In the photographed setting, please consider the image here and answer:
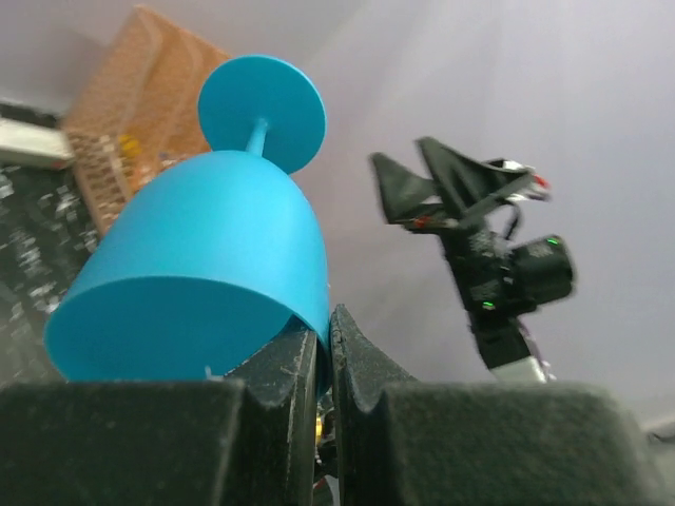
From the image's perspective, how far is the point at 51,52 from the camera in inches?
26.51

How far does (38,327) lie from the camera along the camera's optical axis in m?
0.513

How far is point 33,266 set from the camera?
551 millimetres

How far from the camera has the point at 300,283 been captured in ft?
0.387

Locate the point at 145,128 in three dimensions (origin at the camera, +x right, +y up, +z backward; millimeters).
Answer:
(-364, 252, -808)

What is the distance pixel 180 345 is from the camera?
0.145 m

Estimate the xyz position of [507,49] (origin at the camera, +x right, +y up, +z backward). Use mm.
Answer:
(340, 396, -783)

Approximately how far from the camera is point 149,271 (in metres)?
0.100

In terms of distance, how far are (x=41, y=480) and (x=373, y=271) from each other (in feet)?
2.987

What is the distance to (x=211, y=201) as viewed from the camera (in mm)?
123

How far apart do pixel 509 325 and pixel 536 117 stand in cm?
48.7

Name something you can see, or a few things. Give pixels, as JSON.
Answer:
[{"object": "blue wine glass", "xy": [201, 265]}]

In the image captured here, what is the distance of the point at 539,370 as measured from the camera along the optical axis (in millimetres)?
477

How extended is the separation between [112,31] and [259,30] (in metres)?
0.291

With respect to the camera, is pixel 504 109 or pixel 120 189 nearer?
pixel 120 189

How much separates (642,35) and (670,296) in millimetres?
439

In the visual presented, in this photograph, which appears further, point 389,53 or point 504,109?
point 389,53

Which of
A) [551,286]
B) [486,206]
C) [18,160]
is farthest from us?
[18,160]
